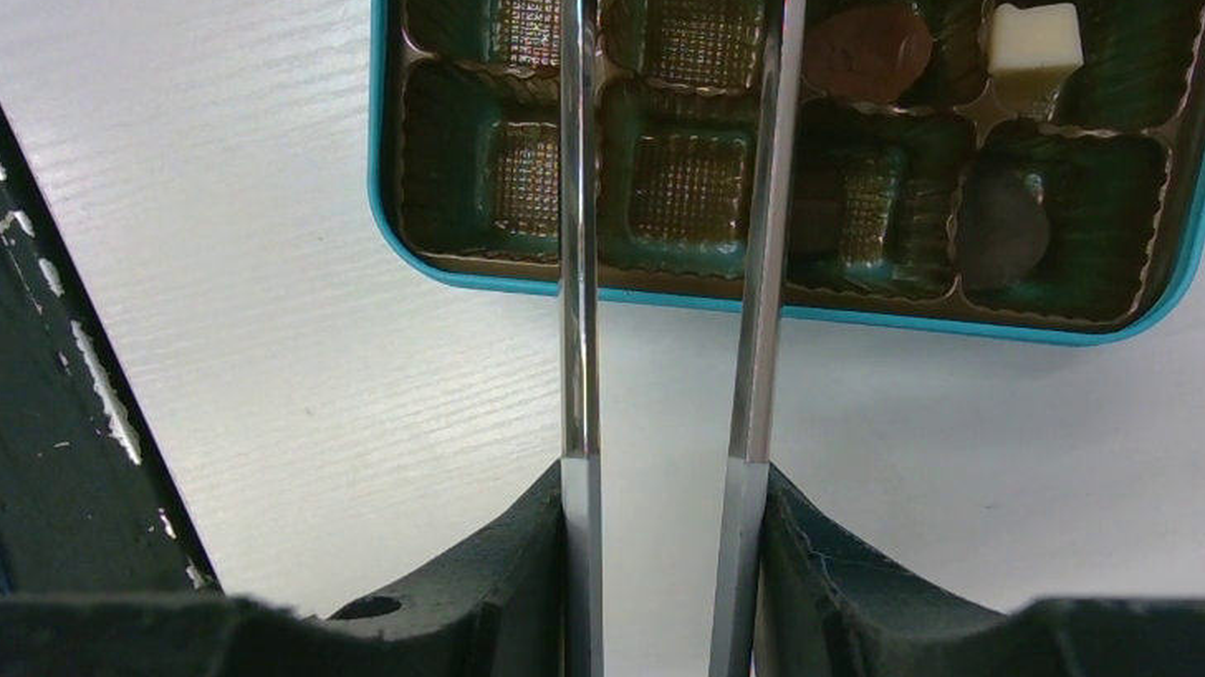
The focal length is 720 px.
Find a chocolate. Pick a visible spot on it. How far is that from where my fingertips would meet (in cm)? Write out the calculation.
Where the fingertips would meet: at (664, 470), depth ≈ 15.0 cm
Chocolate: at (1003, 229), depth ≈ 17.7 cm
Ahead = object depth - fingertip depth = 17.7 - 15.0 = 2.7 cm
Right of the fingertips ≈ 8.4 cm
Down from the fingertips ≈ -5.7 cm
Straight-line distance = sqrt(ahead^2 + right^2 + down^2) = sqrt(2.7^2 + 8.4^2 + (-5.7)^2) = 10.5 cm
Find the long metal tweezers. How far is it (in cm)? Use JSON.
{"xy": [750, 477], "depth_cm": 11.8}
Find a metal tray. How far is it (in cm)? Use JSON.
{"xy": [1116, 148], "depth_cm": 16.3}
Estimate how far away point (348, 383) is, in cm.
22.2
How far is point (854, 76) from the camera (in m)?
0.173
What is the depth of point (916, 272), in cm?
17.8
